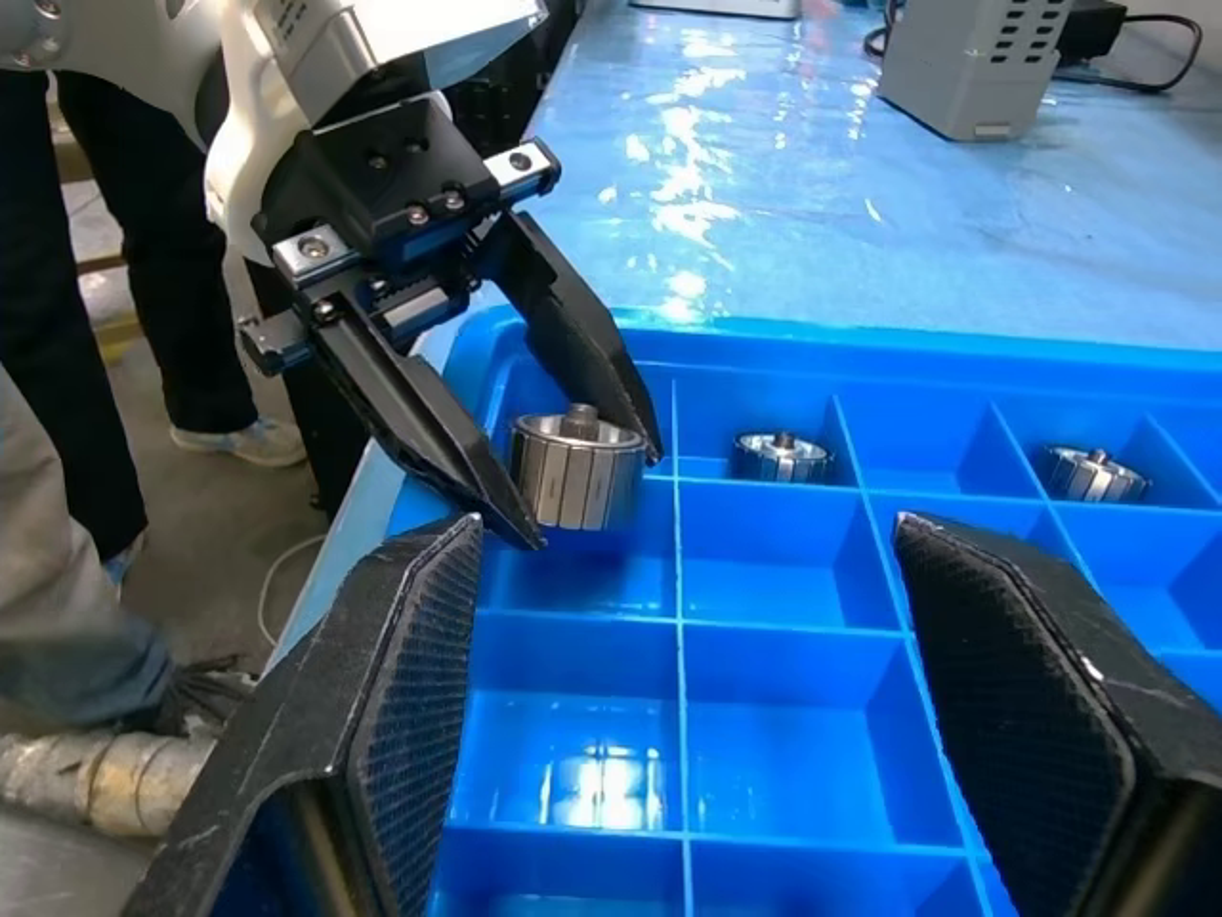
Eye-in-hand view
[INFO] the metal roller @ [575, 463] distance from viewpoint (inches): 7
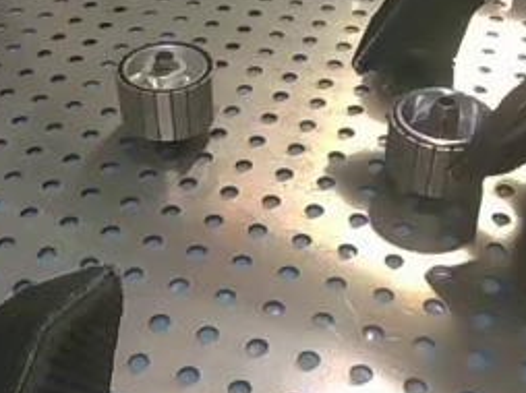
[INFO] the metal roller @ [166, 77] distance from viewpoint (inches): 11
